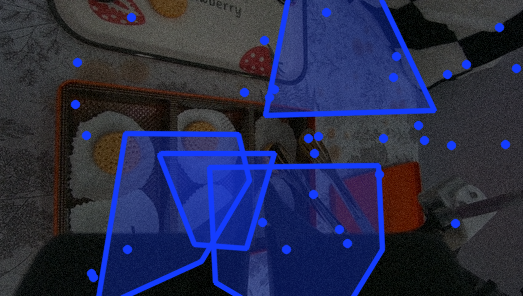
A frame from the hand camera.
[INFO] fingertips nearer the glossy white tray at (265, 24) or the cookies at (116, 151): The cookies
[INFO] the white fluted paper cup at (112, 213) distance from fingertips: 8.8 in
